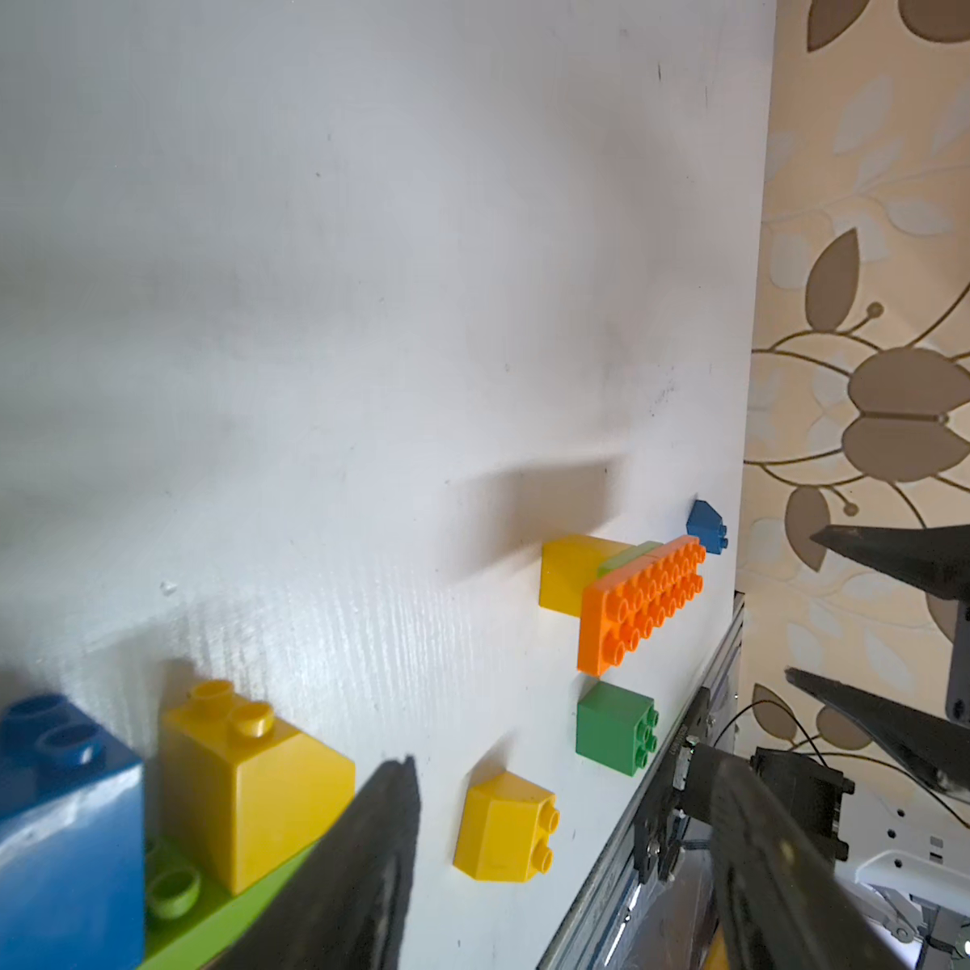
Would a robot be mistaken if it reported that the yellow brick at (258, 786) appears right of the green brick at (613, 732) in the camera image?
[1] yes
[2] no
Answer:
1
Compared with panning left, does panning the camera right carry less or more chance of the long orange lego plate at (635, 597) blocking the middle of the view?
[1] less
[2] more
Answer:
2
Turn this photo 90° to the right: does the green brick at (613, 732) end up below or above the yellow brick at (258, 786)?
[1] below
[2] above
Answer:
1
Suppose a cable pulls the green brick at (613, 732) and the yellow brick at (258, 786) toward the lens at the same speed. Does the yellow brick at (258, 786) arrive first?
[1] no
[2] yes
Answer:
2
